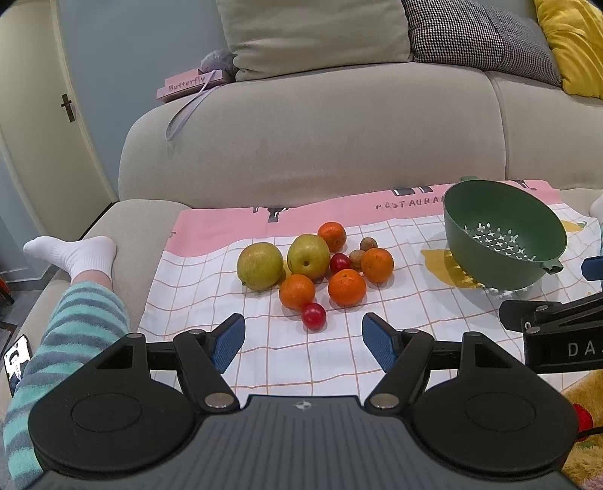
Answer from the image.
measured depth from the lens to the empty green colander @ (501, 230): 38 centimeters
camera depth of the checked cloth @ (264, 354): 31 centimeters
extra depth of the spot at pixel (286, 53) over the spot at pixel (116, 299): 19 centimeters
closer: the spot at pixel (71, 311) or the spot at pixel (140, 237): the spot at pixel (71, 311)
